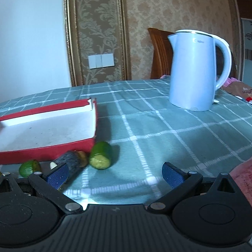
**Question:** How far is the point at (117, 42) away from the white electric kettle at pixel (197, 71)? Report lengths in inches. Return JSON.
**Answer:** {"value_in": 28}

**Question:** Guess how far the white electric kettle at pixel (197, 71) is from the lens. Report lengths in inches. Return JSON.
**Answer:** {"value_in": 13}

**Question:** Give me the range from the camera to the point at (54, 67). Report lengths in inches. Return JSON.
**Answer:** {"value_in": 32}

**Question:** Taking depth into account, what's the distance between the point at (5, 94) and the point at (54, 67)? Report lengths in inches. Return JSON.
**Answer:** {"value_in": 16}

